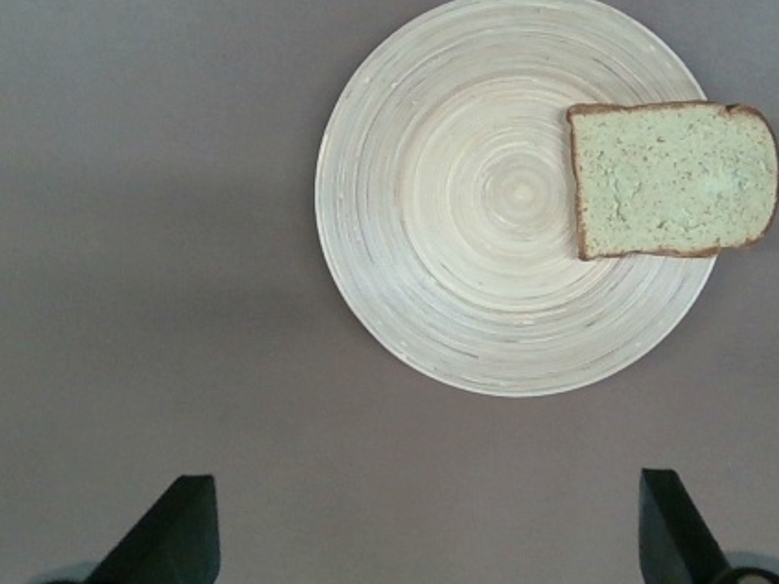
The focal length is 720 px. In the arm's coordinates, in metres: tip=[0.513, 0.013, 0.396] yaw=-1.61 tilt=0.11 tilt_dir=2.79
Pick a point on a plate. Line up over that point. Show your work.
Plate: at (444, 179)
Where the gripper would land: (481, 195)
Gap right in the image ~ -0.029 m
Gap up in the image ~ 0.014 m
Image right, in the arm's axes = (cos(yaw), sin(yaw)) = (cos(-1.61), sin(-1.61)) = (-0.039, -0.999)
Image up, in the arm's axes = (-sin(yaw), cos(yaw)) = (0.999, -0.039)
Move = gap right * image right + gap up * image up = -0.029 * (-0.039, -0.999) + 0.014 * (0.999, -0.039) = (0.015, 0.028) m
New position = tip + move = (0.513, 0.013) + (0.015, 0.028) = (0.528, 0.041) m
Length of the move = sqrt(0.015**2 + 0.028**2) = 0.032 m
Lined up to begin with (within 0.02 m)? 0.032 >= 0.02, so no
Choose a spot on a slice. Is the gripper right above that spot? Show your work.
Slice: at (678, 179)
Where the gripper would land: (481, 195)
Gap right in the image ~ 0.140 m
Gap up in the image ~ 0.017 m
Image right, in the arm's axes = (cos(yaw), sin(yaw)) = (cos(-1.61), sin(-1.61)) = (-0.039, -0.999)
Image up, in the arm's axes = (-sin(yaw), cos(yaw)) = (0.999, -0.039)
Move = gap right * image right + gap up * image up = 0.140 * (-0.039, -0.999) + 0.017 * (0.999, -0.039) = (0.012, -0.141) m
New position = tip + move = (0.513, 0.013) + (0.012, -0.141) = (0.525, -0.128) m
Length of the move = sqrt(0.012**2 + (-0.141)**2) = 0.142 m
Lined up (within 0.02 m)? 0.142 >= 0.02, so no
